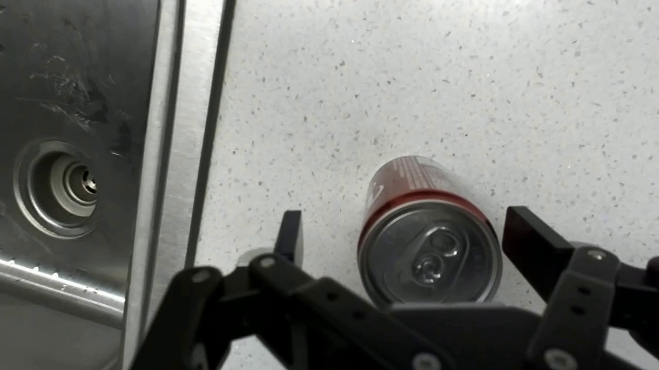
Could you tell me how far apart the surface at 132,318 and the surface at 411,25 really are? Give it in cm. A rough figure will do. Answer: Approximately 28 cm.
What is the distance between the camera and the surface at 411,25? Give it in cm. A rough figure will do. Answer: The camera is 22 cm from the surface at 411,25.
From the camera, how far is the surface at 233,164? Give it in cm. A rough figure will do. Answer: It's about 25 cm away.
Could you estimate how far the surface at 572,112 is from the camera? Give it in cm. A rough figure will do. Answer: About 22 cm.
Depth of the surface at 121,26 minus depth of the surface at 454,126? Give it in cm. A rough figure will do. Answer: By about 14 cm.
